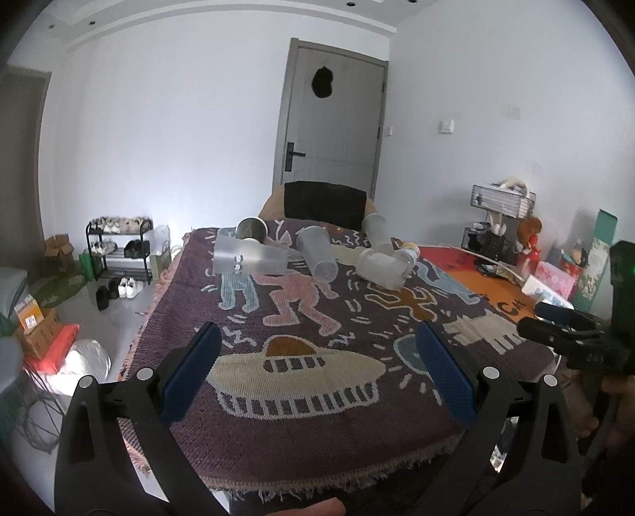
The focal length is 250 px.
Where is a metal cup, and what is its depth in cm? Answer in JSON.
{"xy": [251, 229], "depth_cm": 57.7}
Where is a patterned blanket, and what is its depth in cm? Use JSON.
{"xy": [301, 317], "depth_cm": 38.7}
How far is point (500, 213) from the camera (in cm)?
72.8
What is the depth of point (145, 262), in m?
1.593
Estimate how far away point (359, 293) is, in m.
0.484
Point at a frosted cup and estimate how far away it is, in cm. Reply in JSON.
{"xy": [248, 258], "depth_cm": 48.0}
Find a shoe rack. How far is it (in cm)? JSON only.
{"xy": [118, 246], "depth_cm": 163.7}
